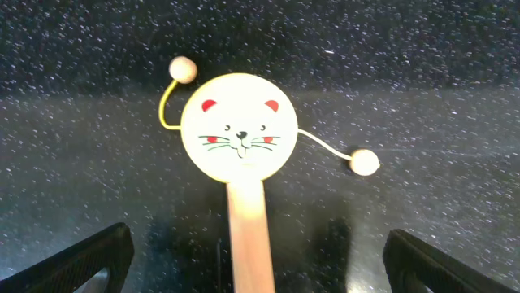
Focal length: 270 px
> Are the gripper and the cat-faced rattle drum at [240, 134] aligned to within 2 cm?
nope
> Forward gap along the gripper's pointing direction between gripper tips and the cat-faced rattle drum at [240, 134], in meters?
0.021 m
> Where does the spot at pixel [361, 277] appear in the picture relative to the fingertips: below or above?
below
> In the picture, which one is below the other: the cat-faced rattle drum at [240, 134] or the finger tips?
the finger tips
